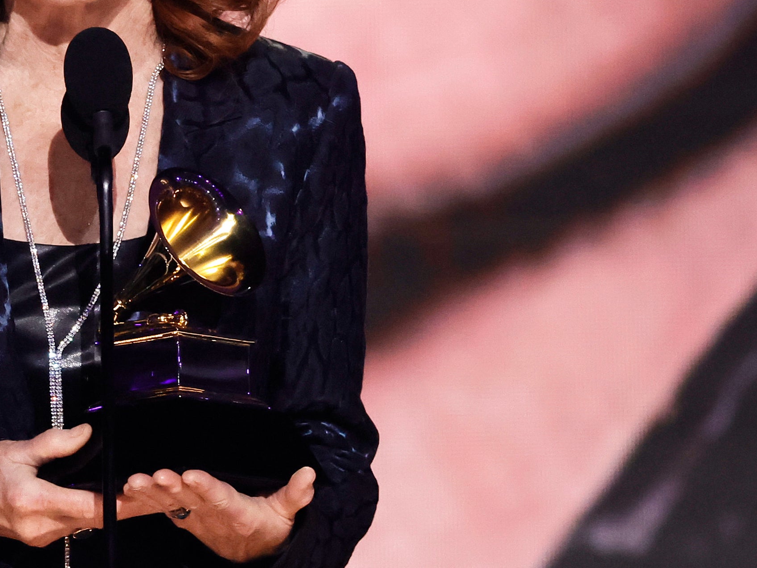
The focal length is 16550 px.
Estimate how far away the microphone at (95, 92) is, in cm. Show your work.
Opposite edges: (102, 27), (94, 164)
Real size across the line of sight ≈ 8.8 cm
Size in pixels = √((102 - 94)² + (164 - 27)²) = 137 px
Depth = focal length × real size / size in pixels = 16550 × 8.8 / 137 = 1063.1 cm
